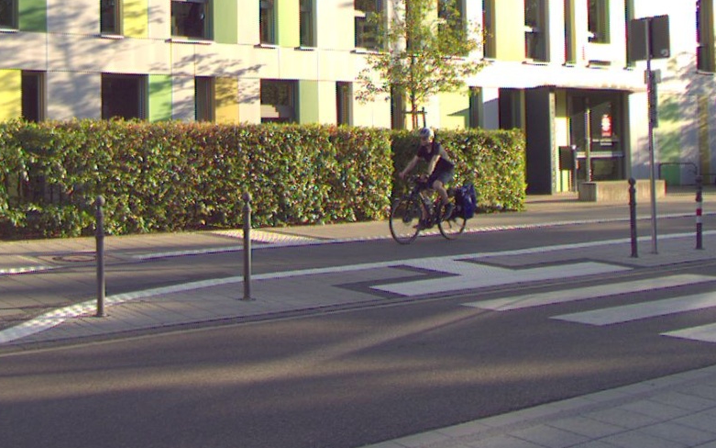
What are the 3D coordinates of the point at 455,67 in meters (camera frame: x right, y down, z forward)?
(2.15, -3.42, 21.07)

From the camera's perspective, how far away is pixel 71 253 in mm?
11695

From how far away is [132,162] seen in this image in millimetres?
14897

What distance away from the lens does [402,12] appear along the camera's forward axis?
21080 mm

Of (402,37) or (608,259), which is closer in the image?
(608,259)

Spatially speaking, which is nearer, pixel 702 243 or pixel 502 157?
pixel 702 243

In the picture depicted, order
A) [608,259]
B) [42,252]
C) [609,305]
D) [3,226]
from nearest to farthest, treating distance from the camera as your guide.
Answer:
1. [609,305]
2. [42,252]
3. [608,259]
4. [3,226]

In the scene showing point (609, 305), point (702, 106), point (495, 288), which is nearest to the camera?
point (609, 305)

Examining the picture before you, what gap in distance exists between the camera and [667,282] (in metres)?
10.6

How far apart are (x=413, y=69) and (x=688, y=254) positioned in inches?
353

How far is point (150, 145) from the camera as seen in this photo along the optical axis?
14587 mm

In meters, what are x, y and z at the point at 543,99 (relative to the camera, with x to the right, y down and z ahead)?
(5.16, -3.46, 27.20)

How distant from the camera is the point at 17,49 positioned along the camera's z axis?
55.8 feet

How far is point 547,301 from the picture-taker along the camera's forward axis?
30.0ft

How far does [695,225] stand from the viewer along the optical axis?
1688 centimetres

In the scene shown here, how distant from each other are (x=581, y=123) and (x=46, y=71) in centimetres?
1811

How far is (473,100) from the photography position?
87.0 ft

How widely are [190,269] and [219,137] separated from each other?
5721 millimetres

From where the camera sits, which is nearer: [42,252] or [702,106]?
[42,252]

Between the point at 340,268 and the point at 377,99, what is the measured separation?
13432mm

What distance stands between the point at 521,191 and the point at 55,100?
12.7 metres

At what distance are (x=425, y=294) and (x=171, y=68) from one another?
11696mm

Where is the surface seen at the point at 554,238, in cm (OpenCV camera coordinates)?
(285, 16, 1454)
